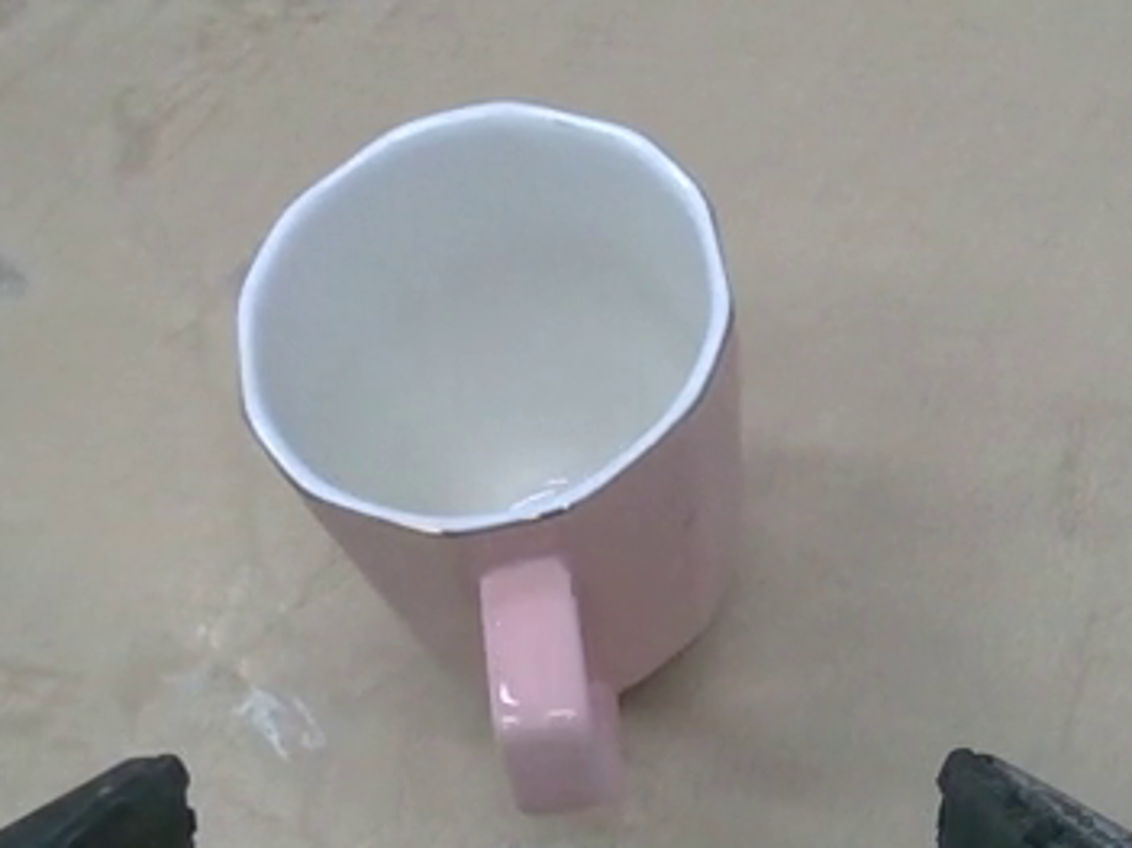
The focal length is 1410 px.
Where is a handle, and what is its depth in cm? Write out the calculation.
Position in the image: (556, 710)
Edges: (537, 558), (564, 812)
Span in pixels = √((564 − 537)² + (812 − 558)²) = 255 px
Physical span ≈ 3.9 cm
Distance from the camera = focal length × physical span / span in pixels = 1410 × 3.9 / 255 = 21.6 cm
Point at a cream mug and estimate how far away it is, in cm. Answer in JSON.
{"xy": [488, 391], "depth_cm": 27.4}
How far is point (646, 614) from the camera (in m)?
0.255
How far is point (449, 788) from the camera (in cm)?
31.2
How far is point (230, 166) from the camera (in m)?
0.401
